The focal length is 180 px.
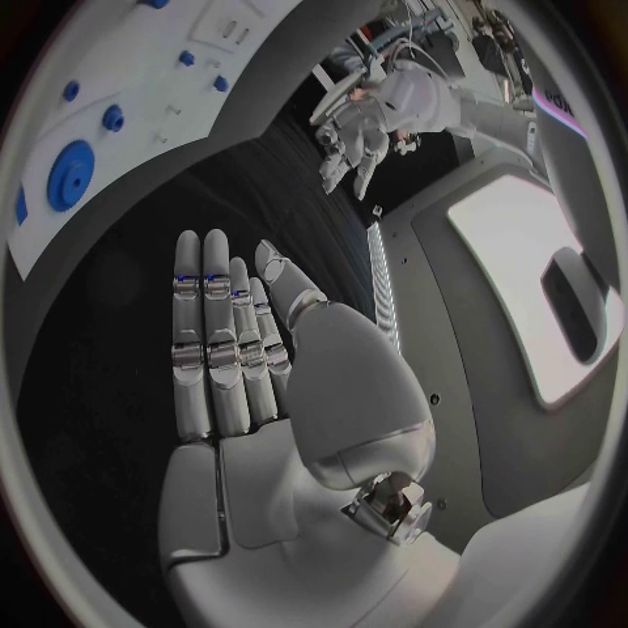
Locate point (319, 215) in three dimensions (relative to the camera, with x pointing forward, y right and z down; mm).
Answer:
(1427, 96, -672)

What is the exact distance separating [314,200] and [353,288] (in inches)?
28.14

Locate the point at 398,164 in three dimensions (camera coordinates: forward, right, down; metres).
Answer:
(2.117, 1.358, -1.807)

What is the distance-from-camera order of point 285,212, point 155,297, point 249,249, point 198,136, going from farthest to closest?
point 285,212, point 249,249, point 155,297, point 198,136

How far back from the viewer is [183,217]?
0.50m

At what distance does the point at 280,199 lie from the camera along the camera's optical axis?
1030mm

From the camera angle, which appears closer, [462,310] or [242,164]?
[242,164]

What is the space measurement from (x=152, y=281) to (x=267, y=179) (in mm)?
867

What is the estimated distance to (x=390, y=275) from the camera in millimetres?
2035

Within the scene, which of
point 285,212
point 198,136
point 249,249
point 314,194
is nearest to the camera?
point 198,136

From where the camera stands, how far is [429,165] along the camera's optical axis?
1987 mm

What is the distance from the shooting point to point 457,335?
1131 millimetres

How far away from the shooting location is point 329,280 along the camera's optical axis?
47.19 inches

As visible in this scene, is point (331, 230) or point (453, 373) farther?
point (331, 230)

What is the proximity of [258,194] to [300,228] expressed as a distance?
0.34 m

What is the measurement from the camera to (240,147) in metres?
0.85

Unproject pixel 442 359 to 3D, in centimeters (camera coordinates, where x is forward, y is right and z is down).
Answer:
(114.4, 106.1, 29.2)

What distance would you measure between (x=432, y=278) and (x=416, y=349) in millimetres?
664

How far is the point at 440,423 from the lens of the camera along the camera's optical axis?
952 mm

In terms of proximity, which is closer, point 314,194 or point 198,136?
point 198,136

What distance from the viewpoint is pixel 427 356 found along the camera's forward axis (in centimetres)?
124.8

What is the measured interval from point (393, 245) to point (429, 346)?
141.3 centimetres

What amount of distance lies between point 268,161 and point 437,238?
1892 millimetres
